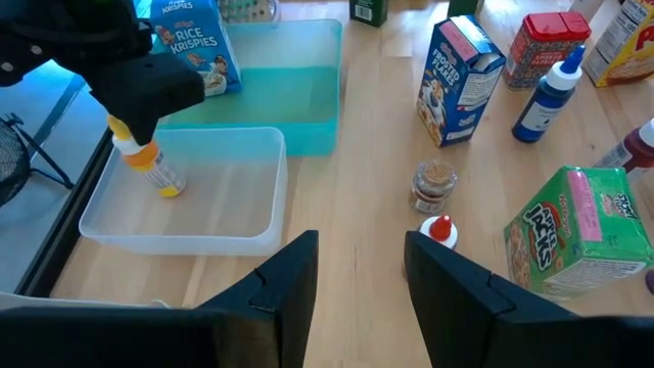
What's the fingertip-to-target distance if the target is the small yellow bottle at (155, 171)? Answer: 31.1 centimeters.
What's the fingertip-to-target distance if the target is the blue bottle at (548, 92)? Answer: 33.6 centimeters.
What's the fingertip-to-target distance if the target is the red bottle at (439, 230)? Answer: 15.0 centimeters.
What's the fingertip-to-target distance if the target is the little jar? Answer: 22.7 centimeters.
